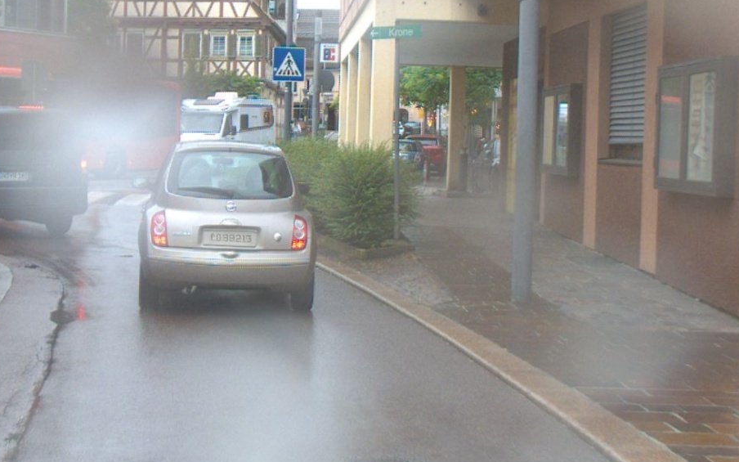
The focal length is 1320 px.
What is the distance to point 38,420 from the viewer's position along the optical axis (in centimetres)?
718

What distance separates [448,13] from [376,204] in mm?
4425

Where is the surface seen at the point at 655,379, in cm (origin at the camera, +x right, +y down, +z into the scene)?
(187, 92, 894)

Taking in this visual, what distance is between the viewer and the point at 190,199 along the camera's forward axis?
38.5 ft

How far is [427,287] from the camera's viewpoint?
44.9 feet

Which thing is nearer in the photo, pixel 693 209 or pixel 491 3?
pixel 693 209

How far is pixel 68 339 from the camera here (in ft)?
33.7

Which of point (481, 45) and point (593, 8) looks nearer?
point (593, 8)

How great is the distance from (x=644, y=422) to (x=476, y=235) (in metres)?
11.4

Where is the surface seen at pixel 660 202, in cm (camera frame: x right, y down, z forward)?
(312, -30, 1455)

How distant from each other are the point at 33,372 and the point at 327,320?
3.52 meters

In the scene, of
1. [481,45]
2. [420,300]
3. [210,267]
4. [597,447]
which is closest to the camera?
[597,447]

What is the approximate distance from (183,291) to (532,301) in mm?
3280

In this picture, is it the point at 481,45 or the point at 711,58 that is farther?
the point at 481,45

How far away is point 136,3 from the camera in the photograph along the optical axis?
69.5 m

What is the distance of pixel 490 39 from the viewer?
24219 mm

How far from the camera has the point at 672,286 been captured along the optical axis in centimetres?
1375

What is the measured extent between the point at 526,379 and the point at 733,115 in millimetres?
4231

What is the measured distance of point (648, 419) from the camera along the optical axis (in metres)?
7.58

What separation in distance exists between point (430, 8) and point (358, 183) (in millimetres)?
4193

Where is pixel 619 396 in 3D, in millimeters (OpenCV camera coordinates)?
(1490, 943, 8128)

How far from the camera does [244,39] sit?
244 feet

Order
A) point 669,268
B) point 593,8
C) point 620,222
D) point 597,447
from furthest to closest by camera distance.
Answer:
point 593,8 → point 620,222 → point 669,268 → point 597,447
